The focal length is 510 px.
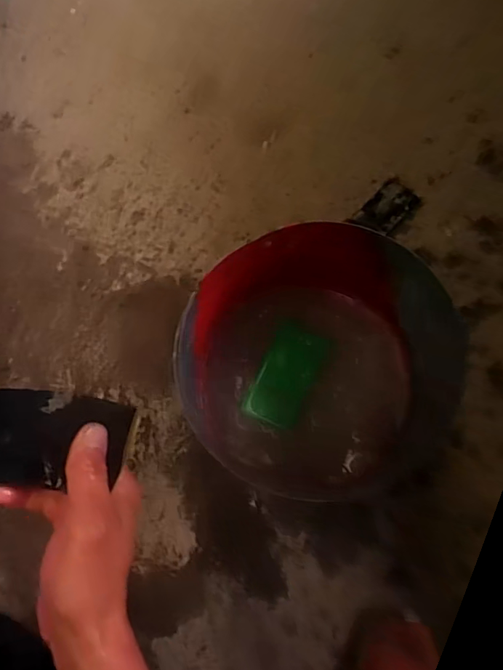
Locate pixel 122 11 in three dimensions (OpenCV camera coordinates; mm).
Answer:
(-268, -672, 1062)

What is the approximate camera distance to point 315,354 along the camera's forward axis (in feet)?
2.10

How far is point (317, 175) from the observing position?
94.6 cm

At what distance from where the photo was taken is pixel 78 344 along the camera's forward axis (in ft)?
2.76

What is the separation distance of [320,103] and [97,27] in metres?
0.49

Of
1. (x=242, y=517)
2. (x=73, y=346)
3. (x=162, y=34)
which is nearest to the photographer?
(x=242, y=517)

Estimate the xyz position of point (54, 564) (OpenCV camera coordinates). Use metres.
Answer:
(-0.113, 0.133, 0.294)

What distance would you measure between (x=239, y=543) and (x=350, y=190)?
2.060ft

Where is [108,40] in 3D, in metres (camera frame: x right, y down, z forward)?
(-0.292, -0.603, 1.044)

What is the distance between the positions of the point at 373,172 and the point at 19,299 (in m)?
0.66

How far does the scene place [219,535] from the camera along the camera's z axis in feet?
2.49

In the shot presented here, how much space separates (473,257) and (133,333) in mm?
565

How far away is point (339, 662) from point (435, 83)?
101.9 centimetres

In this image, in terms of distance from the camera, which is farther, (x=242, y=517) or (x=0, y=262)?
(x=0, y=262)

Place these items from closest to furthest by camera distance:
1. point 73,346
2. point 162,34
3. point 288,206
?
point 73,346
point 288,206
point 162,34

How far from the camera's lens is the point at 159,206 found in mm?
916

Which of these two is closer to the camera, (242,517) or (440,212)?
(242,517)

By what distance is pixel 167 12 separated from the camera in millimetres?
1056

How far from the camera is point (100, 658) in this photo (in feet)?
0.97

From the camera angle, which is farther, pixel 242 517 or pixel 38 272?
pixel 38 272

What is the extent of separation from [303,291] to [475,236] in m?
0.39

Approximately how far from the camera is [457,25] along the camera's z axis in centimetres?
103.8

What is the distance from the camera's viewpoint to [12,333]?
0.85 metres
